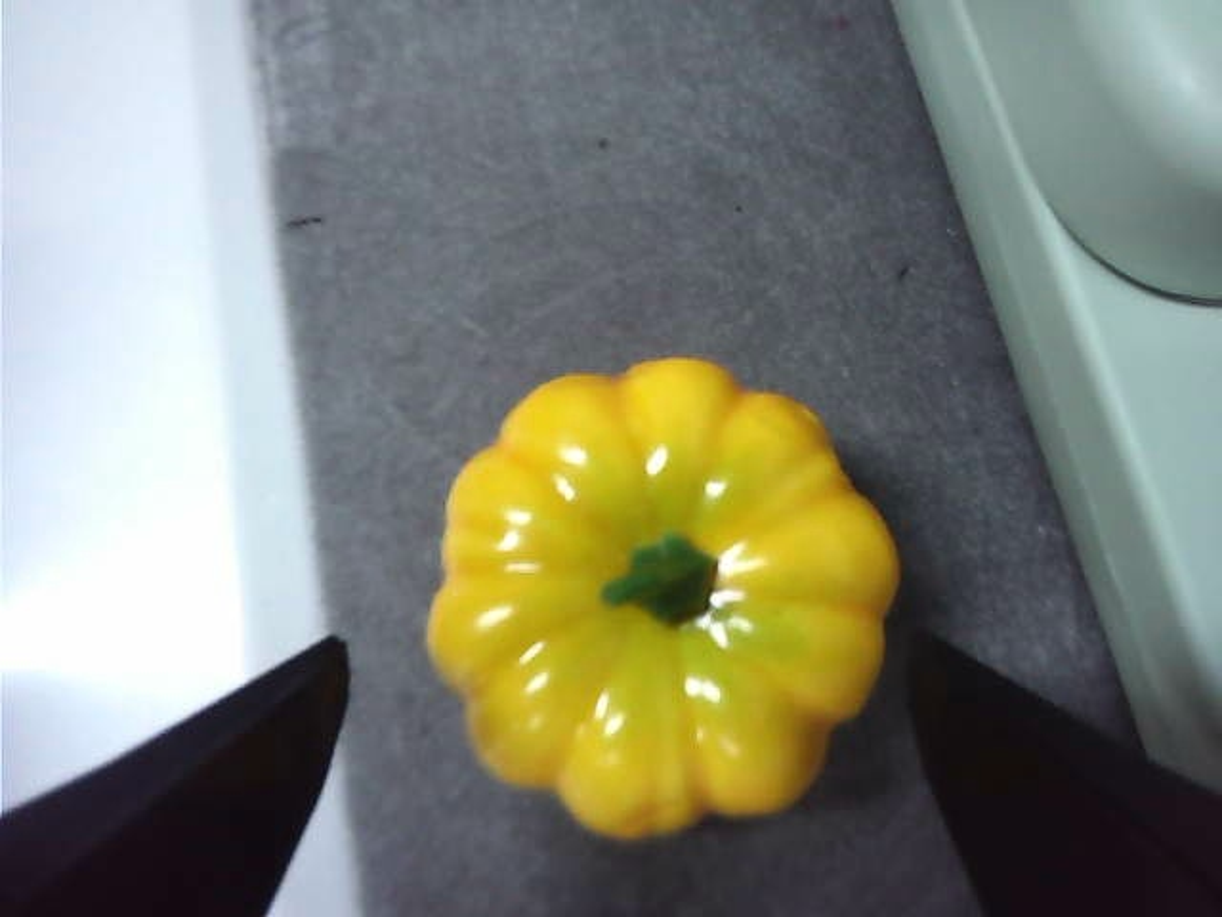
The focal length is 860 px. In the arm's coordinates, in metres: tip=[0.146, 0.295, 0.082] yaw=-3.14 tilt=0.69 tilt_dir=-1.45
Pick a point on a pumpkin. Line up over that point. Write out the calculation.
Pumpkin: pixel (667, 595)
Where the gripper would land: (635, 664)
Gap right in the image ≈ 0.005 m
Gap up in the image ≈ 0.010 m
Image right, in the arm's axes = (cos(yaw), sin(yaw)) = (cos(-3.14), sin(-3.14)) = (-1.000, -0.002)
Image up, in the arm's axes = (-sin(yaw), cos(yaw)) = (0.002, -1.000)
Move = gap right × image right + gap up × image up = 0.005 × (-1.000, -0.002) + 0.010 × (0.002, -1.000) = (-0.005, -0.010) m
Goal = tip + move = (0.146, 0.295) + (-0.005, -0.010) = (0.141, 0.285) m
Length of the move = √((-0.005)² + (-0.010)²) = 0.011 m
Already lined up (within 0.02 m)? 0.011 < 0.02, so yes
